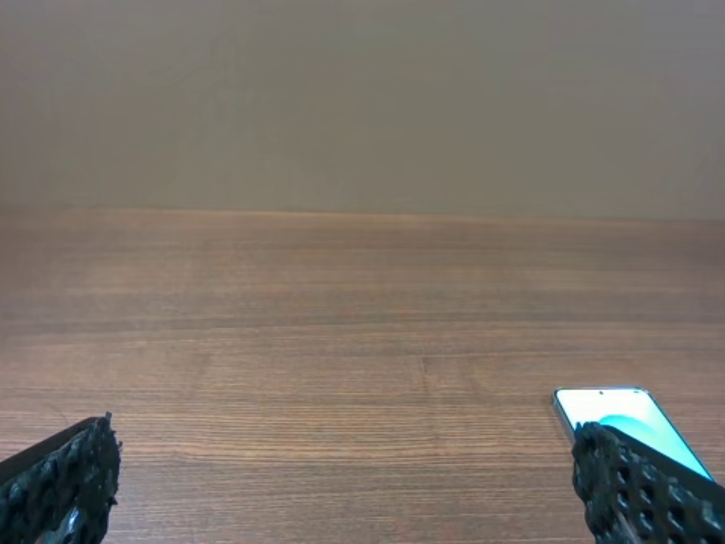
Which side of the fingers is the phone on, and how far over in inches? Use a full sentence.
The lateral move that lines the hand up with the phone is 7.2 inches right.
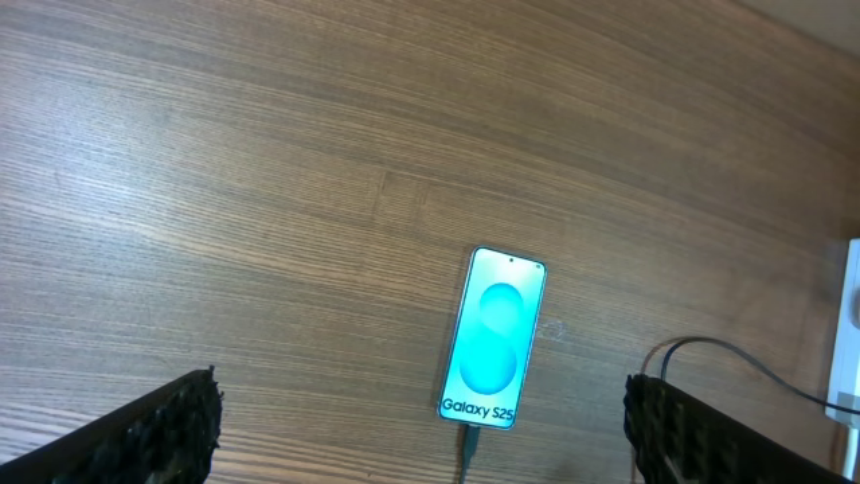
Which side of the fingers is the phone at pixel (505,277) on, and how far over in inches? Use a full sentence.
The lateral move that lines the hand up with the phone is 2.5 inches right.
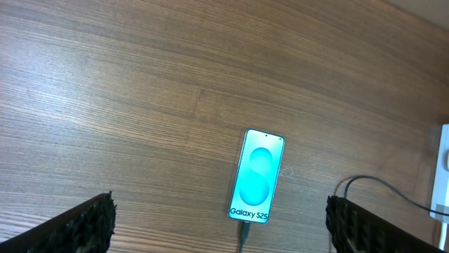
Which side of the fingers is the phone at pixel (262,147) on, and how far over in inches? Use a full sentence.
The lateral move that lines the hand up with the phone is 2.4 inches right.
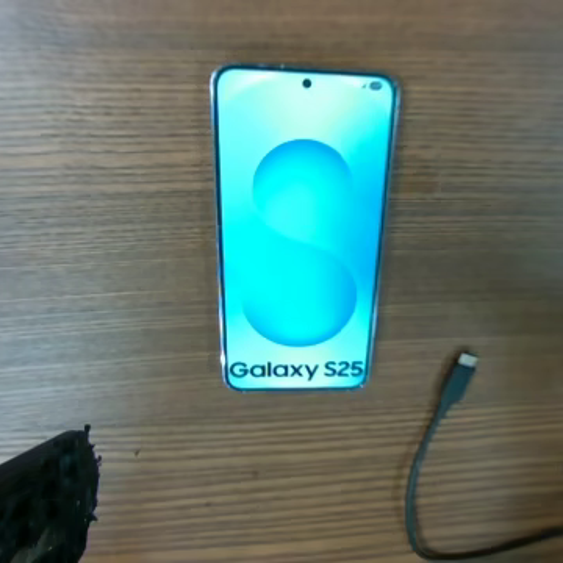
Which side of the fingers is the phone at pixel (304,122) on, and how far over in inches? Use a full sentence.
The lateral move that lines the hand up with the phone is 0.6 inches left.
